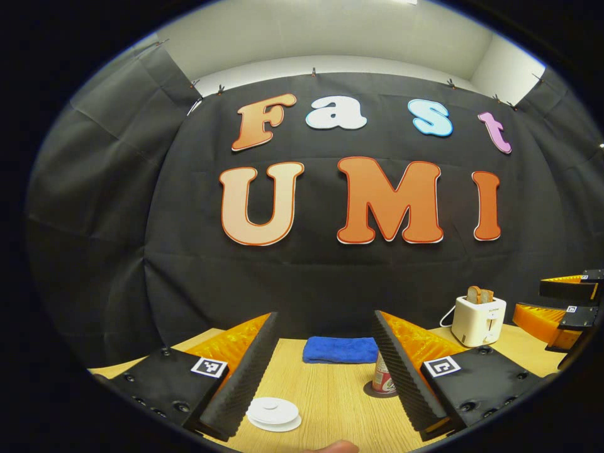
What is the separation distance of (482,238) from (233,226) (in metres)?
0.89

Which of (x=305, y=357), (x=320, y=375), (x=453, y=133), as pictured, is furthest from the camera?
(x=453, y=133)

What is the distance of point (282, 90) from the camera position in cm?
74.1

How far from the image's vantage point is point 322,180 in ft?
2.10

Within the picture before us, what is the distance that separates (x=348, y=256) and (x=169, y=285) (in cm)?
69.8

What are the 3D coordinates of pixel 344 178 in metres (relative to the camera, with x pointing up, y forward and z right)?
(0.178, 0.624, 0.135)

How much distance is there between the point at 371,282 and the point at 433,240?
25.7 centimetres

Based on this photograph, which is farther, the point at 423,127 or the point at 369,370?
the point at 423,127

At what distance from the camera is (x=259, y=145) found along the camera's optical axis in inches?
28.14

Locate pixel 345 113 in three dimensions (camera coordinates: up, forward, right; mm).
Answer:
(502, 657, 155)

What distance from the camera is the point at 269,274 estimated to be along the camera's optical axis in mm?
653

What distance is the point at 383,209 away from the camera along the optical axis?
0.58m

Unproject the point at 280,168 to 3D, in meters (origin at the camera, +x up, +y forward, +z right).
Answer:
(0.229, 0.679, -0.079)

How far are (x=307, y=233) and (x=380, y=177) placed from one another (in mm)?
311

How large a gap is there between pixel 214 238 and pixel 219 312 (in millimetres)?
316

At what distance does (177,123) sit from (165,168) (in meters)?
0.30

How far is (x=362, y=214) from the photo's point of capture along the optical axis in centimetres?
59.8

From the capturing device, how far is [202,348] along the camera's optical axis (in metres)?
0.08

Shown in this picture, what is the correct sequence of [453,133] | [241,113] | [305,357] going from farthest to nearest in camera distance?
1. [241,113]
2. [453,133]
3. [305,357]

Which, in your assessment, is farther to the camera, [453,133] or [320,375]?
[453,133]

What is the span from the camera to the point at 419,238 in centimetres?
55.2

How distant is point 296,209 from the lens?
65.3 cm
